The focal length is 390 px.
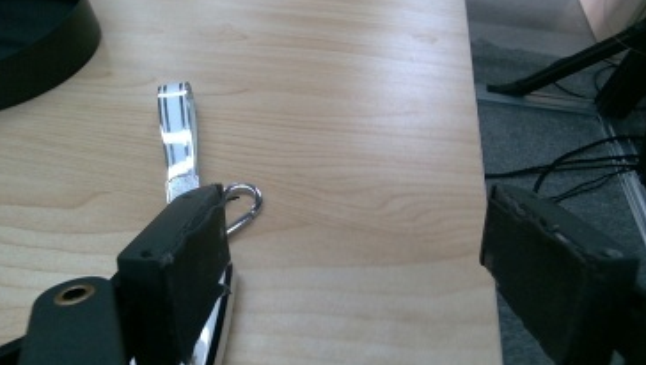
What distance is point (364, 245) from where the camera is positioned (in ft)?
0.606

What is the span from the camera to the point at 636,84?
1112 mm

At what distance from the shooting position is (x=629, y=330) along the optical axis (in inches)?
2.62

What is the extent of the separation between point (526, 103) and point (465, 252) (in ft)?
4.001

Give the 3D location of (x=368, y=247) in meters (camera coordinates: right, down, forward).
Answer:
(0.022, 0.031, 0.184)

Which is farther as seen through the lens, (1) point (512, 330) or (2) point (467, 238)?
(1) point (512, 330)

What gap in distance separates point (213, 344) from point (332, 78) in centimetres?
18.5

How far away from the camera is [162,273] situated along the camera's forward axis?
6.7cm

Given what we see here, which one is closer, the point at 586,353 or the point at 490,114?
the point at 586,353

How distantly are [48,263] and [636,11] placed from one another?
1743mm

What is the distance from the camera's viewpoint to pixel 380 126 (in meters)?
0.236

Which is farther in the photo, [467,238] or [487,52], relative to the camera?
[487,52]

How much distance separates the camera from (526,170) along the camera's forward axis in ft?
3.445

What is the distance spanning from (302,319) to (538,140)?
116.7cm

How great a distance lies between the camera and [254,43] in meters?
0.290

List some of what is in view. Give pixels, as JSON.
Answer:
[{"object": "ring", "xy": [247, 208]}]

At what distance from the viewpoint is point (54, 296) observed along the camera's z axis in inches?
2.54

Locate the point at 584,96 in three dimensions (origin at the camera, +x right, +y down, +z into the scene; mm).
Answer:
(850, -280, 1245)
